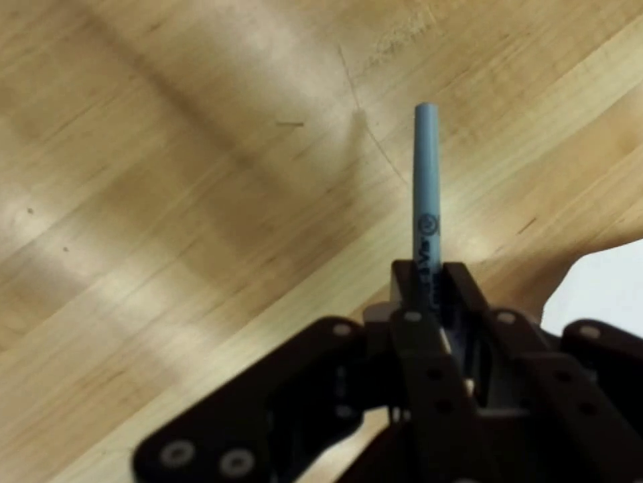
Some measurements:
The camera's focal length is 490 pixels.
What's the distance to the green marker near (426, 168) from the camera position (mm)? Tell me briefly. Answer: Around 167 mm.
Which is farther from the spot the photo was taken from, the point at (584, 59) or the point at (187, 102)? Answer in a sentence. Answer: My answer is the point at (584, 59).
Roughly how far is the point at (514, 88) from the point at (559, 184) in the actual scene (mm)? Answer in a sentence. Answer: My estimate is 51 mm.
